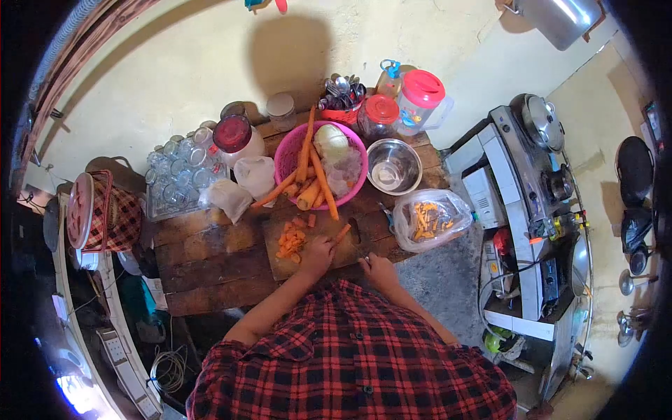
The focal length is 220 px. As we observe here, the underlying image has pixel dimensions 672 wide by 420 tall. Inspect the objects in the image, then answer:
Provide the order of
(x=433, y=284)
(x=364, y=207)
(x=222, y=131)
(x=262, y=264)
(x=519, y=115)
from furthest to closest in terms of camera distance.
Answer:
(x=433, y=284) > (x=519, y=115) > (x=364, y=207) > (x=262, y=264) > (x=222, y=131)

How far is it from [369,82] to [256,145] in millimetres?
453

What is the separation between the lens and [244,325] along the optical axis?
1.112ft

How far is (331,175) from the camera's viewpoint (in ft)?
1.898

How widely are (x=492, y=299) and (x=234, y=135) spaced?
80.44 inches

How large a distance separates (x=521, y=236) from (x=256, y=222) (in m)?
1.421

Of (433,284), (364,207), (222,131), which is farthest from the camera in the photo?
(433,284)

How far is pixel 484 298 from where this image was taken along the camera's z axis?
139.3 centimetres

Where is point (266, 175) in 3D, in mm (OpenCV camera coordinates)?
(-193, -75, 538)

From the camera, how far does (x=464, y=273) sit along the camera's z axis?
1.446 meters

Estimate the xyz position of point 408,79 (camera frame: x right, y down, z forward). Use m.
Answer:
(0.192, -0.351, 0.511)

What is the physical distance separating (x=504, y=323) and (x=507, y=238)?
0.705 m

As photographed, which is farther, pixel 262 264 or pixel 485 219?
pixel 485 219

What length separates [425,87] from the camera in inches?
20.15

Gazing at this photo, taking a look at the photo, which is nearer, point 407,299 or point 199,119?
point 407,299

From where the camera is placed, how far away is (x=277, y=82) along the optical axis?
555mm

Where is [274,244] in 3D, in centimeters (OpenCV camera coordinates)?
(-18.8, 11.2, 58.7)

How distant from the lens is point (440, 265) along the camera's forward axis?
1.443m

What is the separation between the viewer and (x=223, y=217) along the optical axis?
0.616m

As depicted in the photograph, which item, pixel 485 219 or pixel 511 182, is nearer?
pixel 511 182

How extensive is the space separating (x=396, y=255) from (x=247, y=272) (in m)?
0.445

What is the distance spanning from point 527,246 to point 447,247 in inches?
25.17

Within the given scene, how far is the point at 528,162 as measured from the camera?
2.954ft
